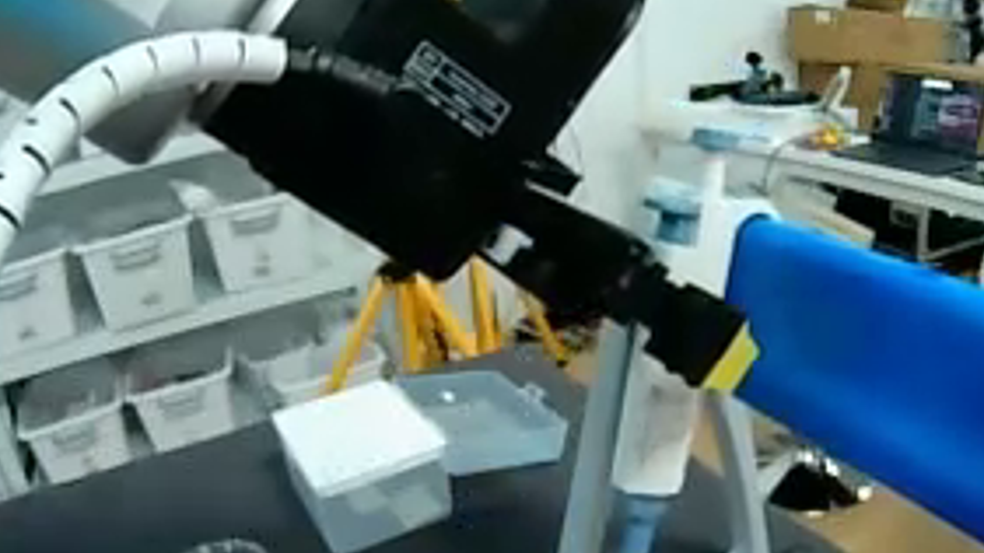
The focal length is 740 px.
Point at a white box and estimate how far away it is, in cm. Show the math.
Location: (362, 449)
Edges: (295, 489), (444, 439)
Span in the image = sqrt((444 - 295)^2 + (489 - 439)^2) = 157 px
True span ≈ 11.6 cm
Depth = focal length * true span / span in the image = 740 * 11.6 / 157 = 54.7 cm
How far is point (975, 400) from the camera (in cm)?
18.9
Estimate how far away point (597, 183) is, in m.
2.796
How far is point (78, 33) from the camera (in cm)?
12.4
